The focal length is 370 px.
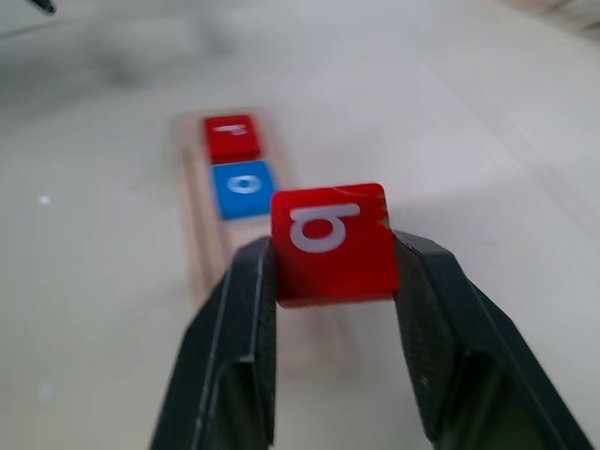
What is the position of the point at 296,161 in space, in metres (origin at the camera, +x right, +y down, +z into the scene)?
(0.001, -0.037, 0.215)

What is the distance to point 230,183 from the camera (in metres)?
0.199

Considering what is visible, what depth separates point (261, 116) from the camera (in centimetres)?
23.6

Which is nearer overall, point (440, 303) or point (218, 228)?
point (440, 303)

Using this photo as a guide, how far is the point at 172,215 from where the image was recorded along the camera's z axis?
18.8 cm

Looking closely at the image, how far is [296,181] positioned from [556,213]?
145mm

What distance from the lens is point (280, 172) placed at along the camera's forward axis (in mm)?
210

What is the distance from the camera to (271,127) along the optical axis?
0.230m

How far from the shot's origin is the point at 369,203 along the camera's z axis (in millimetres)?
103

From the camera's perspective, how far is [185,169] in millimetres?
207

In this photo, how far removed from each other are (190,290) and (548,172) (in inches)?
8.55

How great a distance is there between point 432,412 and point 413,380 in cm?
1.1

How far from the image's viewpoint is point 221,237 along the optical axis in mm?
181

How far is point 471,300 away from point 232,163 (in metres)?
0.166

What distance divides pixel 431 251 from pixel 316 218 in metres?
0.035

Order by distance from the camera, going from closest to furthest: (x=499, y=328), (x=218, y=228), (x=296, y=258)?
1. (x=499, y=328)
2. (x=296, y=258)
3. (x=218, y=228)

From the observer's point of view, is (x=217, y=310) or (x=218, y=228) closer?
(x=217, y=310)

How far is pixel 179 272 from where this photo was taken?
0.170m

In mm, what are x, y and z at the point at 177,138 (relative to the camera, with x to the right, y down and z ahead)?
(-70, -52, 221)

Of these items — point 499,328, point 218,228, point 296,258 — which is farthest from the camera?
point 218,228

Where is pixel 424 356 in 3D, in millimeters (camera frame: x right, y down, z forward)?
(25, 26, 72)

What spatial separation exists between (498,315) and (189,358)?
0.053 metres

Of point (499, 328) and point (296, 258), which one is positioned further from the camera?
point (296, 258)
